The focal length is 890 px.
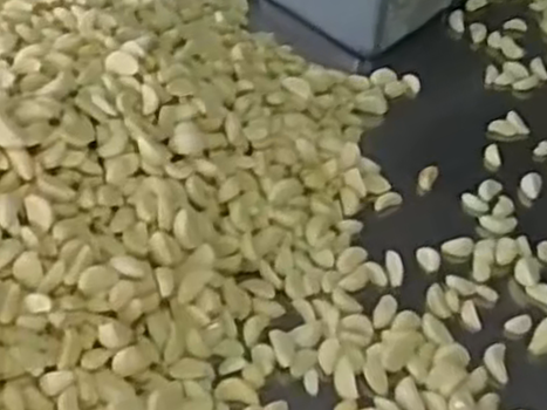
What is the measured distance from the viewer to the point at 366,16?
802 millimetres

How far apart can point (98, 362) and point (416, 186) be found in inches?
12.20

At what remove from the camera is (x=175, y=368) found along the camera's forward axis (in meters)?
0.581

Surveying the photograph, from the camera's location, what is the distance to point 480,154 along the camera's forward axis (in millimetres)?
777

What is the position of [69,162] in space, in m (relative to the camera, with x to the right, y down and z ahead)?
(-0.135, -0.029, 0.589)

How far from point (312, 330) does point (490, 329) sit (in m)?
0.129

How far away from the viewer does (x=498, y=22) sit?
91.0 cm

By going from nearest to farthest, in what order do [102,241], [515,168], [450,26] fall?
[102,241] < [515,168] < [450,26]

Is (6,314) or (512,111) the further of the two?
(512,111)

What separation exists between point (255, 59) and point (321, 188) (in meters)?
0.133

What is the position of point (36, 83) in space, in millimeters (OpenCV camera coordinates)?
(-165, -85, 615)

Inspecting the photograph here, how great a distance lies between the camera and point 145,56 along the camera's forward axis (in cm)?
66.2

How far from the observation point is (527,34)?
91.0 cm

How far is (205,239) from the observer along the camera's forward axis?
629mm

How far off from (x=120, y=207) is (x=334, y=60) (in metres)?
0.339

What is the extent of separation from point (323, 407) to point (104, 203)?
7.73 inches

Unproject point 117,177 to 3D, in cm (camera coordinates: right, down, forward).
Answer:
(-10.6, -1.9, 60.6)

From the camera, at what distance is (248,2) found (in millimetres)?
893

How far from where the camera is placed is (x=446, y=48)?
898 millimetres

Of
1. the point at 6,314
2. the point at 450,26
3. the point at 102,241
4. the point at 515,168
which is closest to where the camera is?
the point at 6,314

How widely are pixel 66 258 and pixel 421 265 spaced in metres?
0.265

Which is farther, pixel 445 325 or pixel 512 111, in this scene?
pixel 512 111
